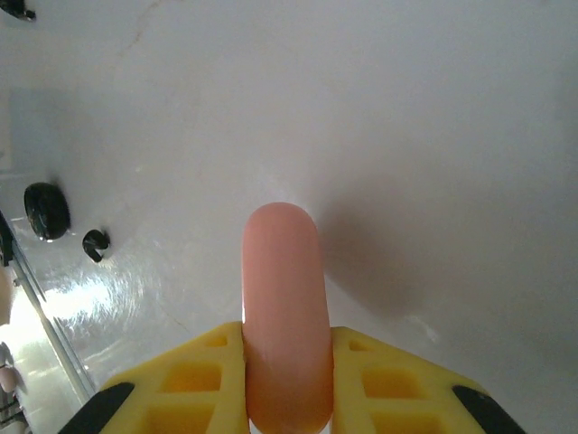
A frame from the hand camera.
### I need the width of the black earbud. (Unit: centimetres)
1.5 cm

### Tell me the distance between the camera and the black earbud. (Unit: centimetres)
24.2 cm

### How long would a straight line from the black earbud @ (95, 241) to the pink charging case @ (282, 271) be (centimetres)?
20.6 cm

